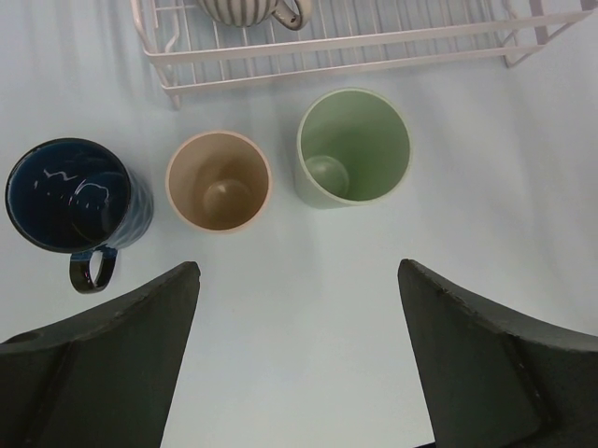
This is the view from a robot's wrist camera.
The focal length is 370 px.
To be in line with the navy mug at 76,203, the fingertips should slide 0.211 m left.
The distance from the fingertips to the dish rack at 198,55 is 0.213 m.
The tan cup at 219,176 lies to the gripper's left.
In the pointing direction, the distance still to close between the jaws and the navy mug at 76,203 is 0.155 m.
